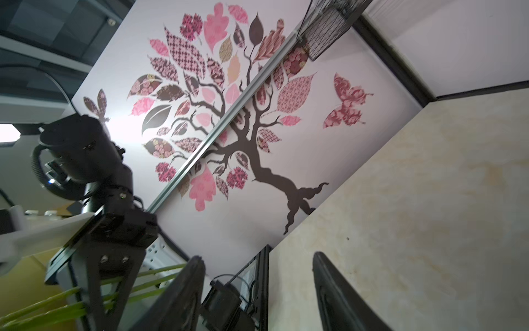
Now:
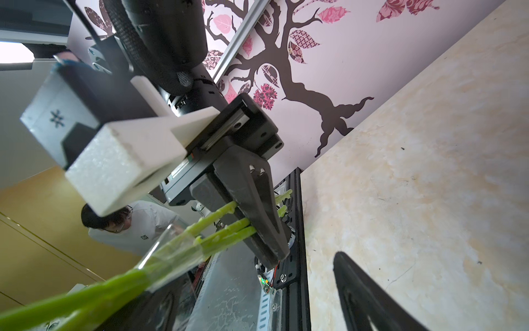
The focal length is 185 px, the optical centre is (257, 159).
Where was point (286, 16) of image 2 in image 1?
[255, 118]
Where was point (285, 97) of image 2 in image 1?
[255, 178]
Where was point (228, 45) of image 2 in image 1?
[207, 136]
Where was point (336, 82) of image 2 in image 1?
[297, 169]
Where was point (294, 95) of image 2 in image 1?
[262, 178]
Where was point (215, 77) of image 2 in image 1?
[193, 159]
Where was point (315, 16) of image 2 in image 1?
[277, 120]
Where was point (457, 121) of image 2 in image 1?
[381, 219]
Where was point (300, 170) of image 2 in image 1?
[270, 247]
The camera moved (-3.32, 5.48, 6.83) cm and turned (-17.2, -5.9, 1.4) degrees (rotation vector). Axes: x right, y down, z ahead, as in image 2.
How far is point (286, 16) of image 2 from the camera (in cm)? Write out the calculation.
In image 1: (255, 118)
Lens distortion: small, but non-square pixels can throw off triangulation
Depth ≈ 55.1 cm
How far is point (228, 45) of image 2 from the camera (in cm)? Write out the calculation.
In image 1: (207, 136)
Lens distortion: small, but non-square pixels can throw off triangulation
Depth ≈ 57.9 cm
